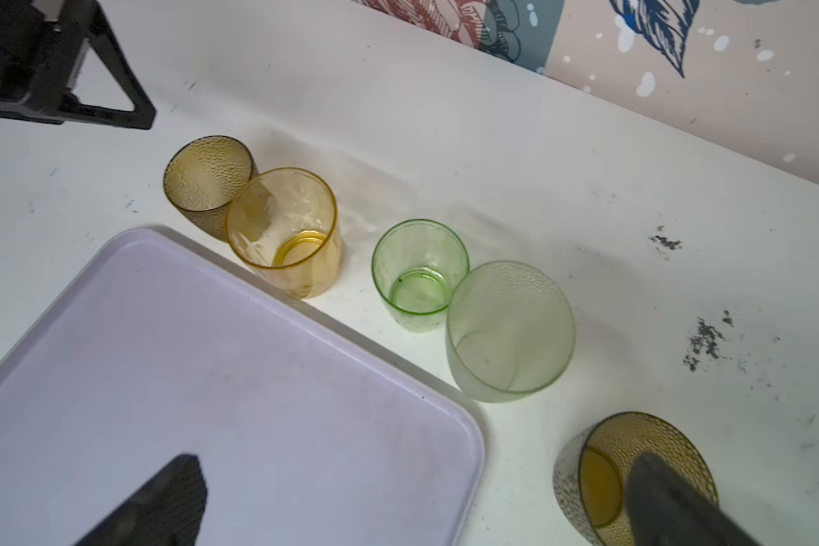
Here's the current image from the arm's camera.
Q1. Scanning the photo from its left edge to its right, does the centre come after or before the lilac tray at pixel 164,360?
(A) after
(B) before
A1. (A)

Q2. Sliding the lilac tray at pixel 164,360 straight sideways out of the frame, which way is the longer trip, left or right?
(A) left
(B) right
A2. (B)

